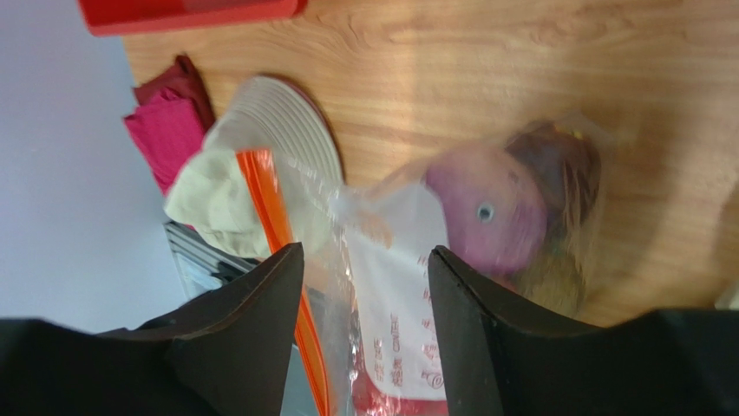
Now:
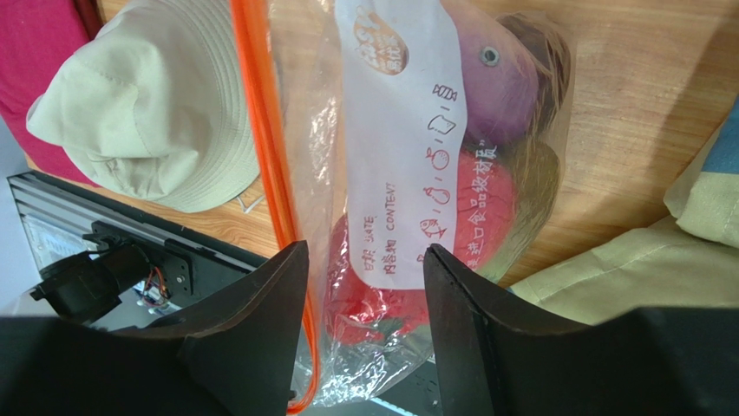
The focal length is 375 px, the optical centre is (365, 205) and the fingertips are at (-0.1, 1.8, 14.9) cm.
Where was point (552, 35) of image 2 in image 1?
[577, 149]
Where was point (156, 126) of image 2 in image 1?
[243, 211]
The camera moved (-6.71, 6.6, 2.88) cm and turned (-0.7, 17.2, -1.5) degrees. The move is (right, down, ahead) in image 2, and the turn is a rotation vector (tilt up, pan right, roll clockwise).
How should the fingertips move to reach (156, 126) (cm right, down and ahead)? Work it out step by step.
Match in image 1: (243, 211)
Lens distortion: small
Without the rotation = (243, 211) rotated by (0.7, -17.2, 1.5) degrees = (100, 202)
Disparity in y = 202 - 126 = 76 px
Pixels from centre = 202 - 205 = -3 px
Depth = (focal length * move down - pixels from centre * move ahead) / disparity = (375 * 6.6 - (-3) * 2.88) / 76 = (2475 - (-8.64)) / 76 = 2483.64 / 76 = 32.7 cm
Right of the camera = (x - centre x) * depth / focal length = (156 - 365) * 32.7 / 375 = -18.2 cm
Down from the camera = (y - centre y) * depth / focal length = (126 - 205) * 32.7 / 375 = -6.9 cm
From the fingertips = (right, down, depth) - fingertips = (-18.2, -6.9, 32.7) - (-0.1, 1.8, 14.9) = (-18.1, -8.7, 17.8) cm
If I closed now, would that point be between the fingertips? no
